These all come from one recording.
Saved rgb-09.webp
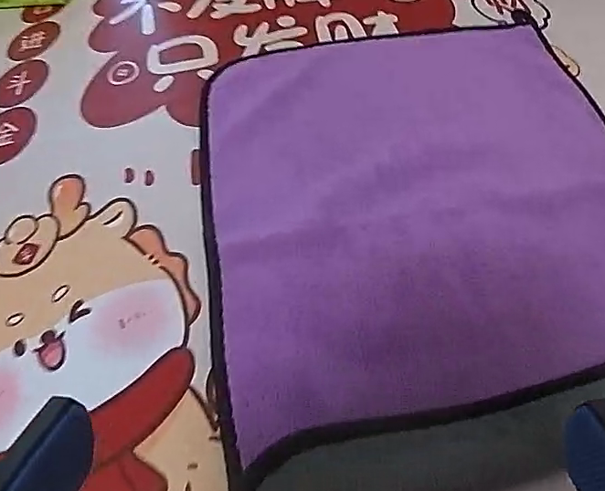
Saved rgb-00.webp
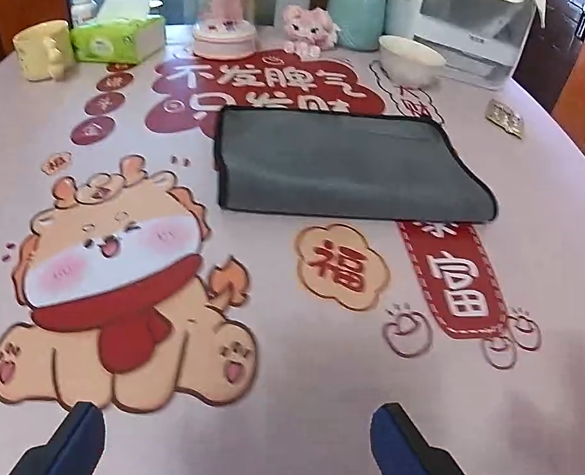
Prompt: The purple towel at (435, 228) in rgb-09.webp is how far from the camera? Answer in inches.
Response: 12.5 inches

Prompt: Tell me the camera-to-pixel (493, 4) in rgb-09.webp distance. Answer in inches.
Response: 18.5 inches

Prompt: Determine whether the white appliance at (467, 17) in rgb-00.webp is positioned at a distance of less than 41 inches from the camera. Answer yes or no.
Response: yes

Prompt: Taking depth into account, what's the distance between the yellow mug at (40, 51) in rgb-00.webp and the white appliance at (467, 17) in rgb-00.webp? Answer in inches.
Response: 27.9 inches

